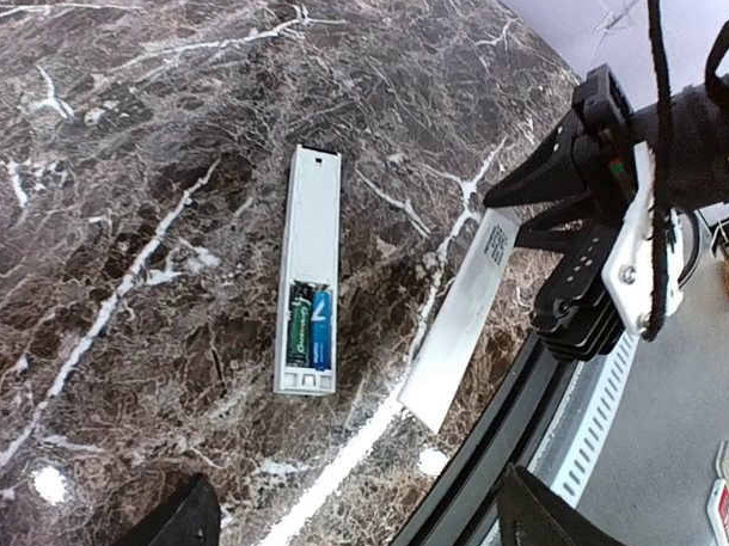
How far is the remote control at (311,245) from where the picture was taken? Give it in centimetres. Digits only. 22.7
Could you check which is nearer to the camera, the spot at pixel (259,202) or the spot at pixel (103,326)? spot at pixel (103,326)
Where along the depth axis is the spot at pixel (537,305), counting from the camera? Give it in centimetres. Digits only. 13.8
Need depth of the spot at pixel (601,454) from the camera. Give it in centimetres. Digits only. 28.7
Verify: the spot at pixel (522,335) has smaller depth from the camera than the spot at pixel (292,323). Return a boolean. False
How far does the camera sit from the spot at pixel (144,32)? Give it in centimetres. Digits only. 26.1
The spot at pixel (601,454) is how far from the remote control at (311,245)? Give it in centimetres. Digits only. 29.4
